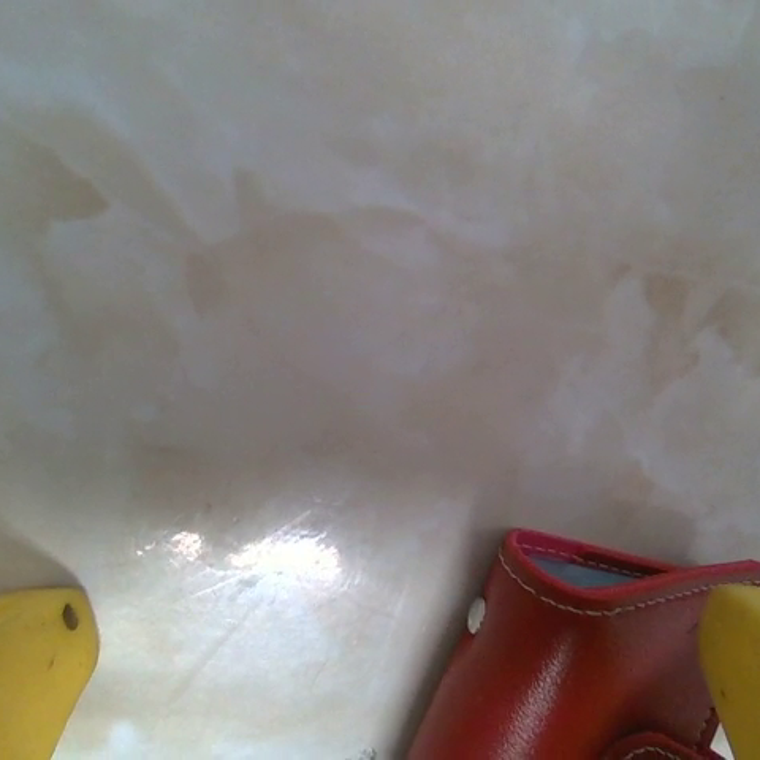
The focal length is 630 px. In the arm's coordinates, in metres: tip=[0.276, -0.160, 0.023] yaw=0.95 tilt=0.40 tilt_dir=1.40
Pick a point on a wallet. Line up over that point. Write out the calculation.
Wallet: at (573, 665)
Going straight down, the gripper lands at: (363, 567)
Error right in the picture ≈ 0.029 m
Error up in the picture ≈ -0.013 m
Picture right, in the arm's axes = (cos(yaw), sin(yaw)) = (cos(0.95), sin(0.95)) = (0.582, 0.813)
Picture up, in the arm's axes = (-sin(yaw), cos(yaw)) = (-0.813, 0.582)
Move = error right · picture right + error up · picture up = 0.029 · (0.582, 0.813) + (-0.013) · (-0.813, 0.582) = (0.027, 0.016) m
Goal = tip + move = (0.276, -0.160) + (0.027, 0.016) = (0.303, -0.144) m
Length of the move = √(0.027² + 0.016²) = 0.031 m
Lined up to begin with (within 0.02 m)? 0.031 ≥ 0.02, so no
